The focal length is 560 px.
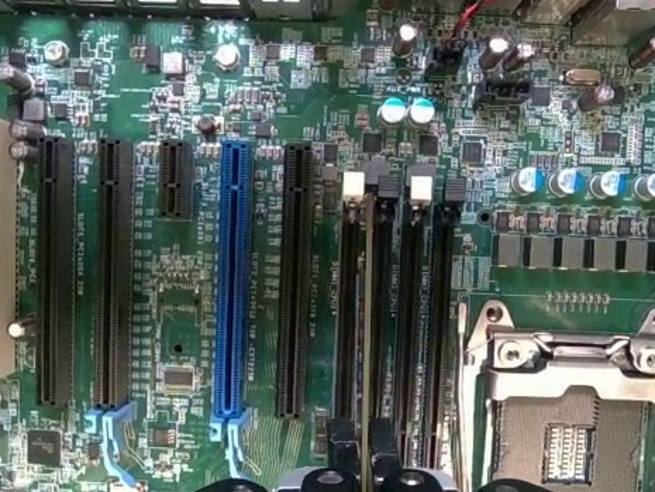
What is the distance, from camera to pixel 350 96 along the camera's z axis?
0.189 meters

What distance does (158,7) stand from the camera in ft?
0.602

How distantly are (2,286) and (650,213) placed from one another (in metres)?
0.218

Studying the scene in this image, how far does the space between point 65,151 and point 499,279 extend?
0.150 m

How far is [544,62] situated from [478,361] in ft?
0.335

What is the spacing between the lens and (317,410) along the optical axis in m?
0.188

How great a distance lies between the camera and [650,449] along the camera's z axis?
0.612ft

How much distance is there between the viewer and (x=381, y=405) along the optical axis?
185 millimetres

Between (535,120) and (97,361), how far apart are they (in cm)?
16.8

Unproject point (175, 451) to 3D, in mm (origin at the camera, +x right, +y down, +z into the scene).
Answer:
(-53, 72, 188)

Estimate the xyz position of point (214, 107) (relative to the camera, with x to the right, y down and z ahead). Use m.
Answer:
(-0.038, -0.046, 0.189)

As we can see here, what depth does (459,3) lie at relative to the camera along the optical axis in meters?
0.180

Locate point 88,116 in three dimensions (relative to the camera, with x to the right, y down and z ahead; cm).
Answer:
(-8.1, -4.4, 18.9)

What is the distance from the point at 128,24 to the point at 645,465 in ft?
0.758

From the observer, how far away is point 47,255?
18.2 centimetres

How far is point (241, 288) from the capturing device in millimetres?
181

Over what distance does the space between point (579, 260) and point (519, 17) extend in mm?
82

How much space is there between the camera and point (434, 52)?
0.175 metres
